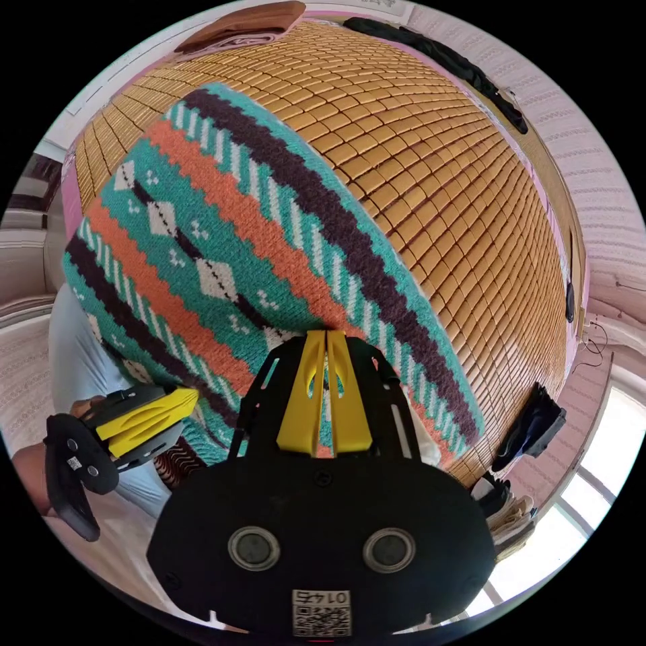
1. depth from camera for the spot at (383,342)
Somewhere near 14.6 centimeters.
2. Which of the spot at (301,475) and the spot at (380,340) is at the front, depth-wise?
The spot at (301,475) is in front.
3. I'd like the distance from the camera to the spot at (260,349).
Somewhere near 13.3 centimeters.
